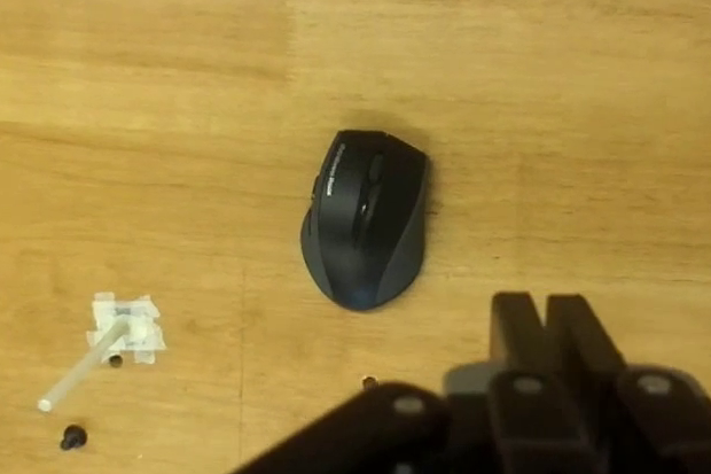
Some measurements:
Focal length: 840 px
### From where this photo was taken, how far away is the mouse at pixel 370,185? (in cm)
45.1cm

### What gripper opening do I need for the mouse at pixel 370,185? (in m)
0.066m

